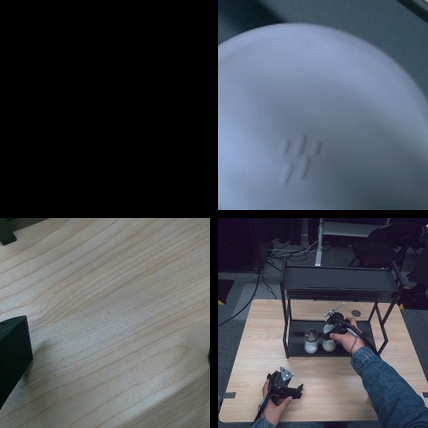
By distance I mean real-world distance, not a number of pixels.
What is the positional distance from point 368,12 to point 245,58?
179mm

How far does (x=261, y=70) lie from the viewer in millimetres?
63

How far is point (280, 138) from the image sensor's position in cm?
6.1

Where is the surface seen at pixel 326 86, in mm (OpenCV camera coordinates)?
(0, -4, 64)

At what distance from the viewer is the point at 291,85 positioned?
63mm

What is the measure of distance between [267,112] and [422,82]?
17.8 centimetres

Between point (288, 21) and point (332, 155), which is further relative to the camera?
point (288, 21)

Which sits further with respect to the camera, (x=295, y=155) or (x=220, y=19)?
(x=220, y=19)

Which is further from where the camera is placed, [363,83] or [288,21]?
[288,21]

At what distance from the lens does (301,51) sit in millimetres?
65

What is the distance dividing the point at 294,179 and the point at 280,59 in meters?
0.023

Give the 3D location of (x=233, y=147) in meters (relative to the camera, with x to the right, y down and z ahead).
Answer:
(-0.017, 0.008, 0.058)

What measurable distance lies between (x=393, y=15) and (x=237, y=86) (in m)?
0.190

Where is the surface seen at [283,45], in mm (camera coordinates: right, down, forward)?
(-8, -12, 65)

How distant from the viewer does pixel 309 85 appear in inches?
2.51

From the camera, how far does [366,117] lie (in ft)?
0.212

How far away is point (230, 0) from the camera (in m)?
0.207

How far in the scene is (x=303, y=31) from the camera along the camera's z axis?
2.61 inches

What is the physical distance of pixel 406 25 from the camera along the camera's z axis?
230mm

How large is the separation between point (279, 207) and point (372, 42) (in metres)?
0.180
